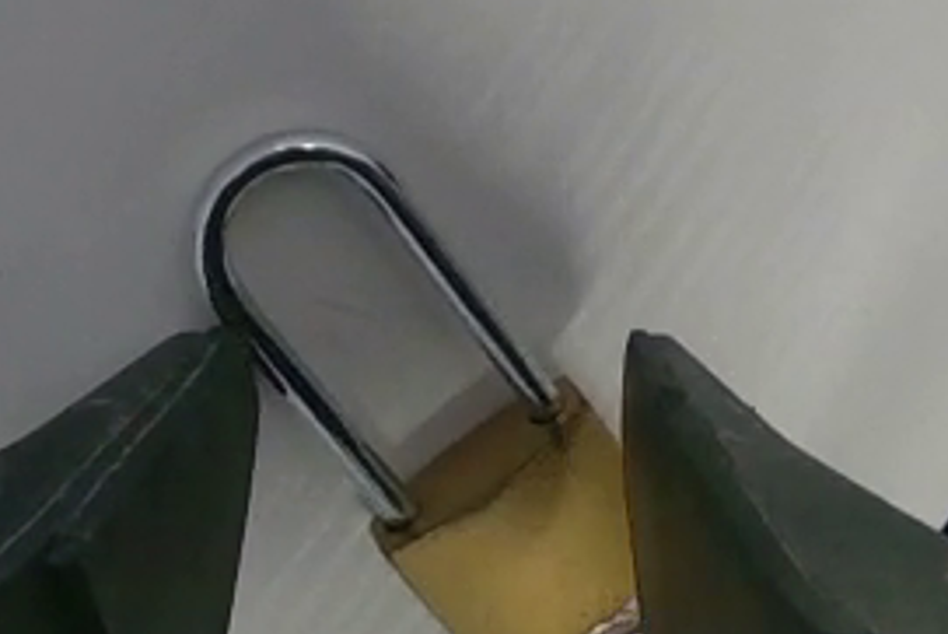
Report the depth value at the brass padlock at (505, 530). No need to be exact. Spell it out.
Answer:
sixteen centimetres
